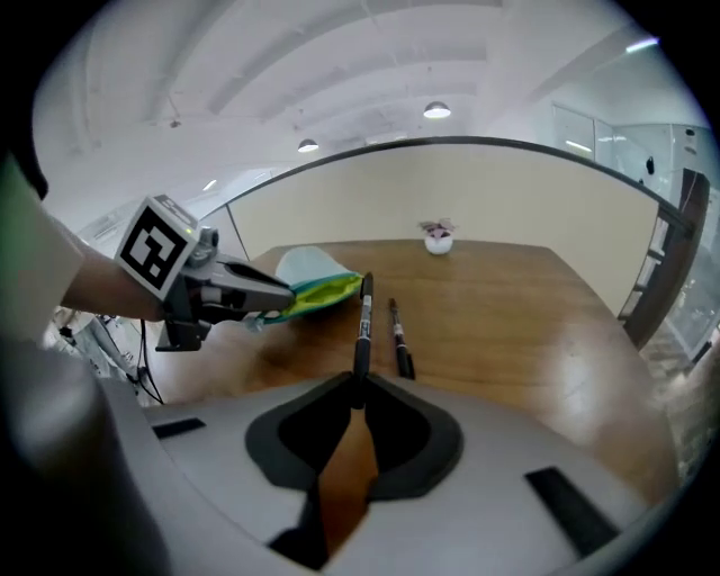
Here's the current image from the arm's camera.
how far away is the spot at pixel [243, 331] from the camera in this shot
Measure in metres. 0.249 metres
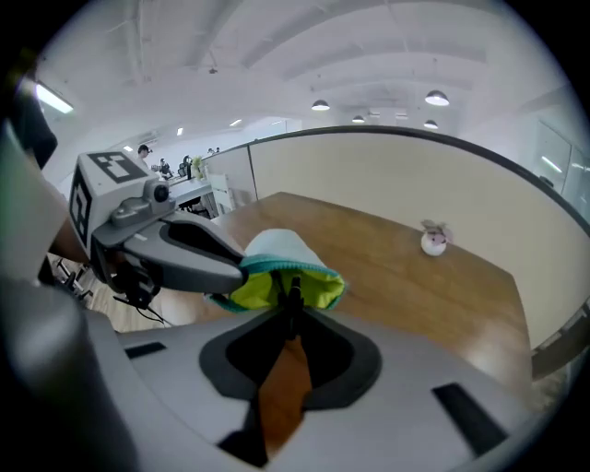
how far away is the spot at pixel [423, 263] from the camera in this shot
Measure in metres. 0.245 metres
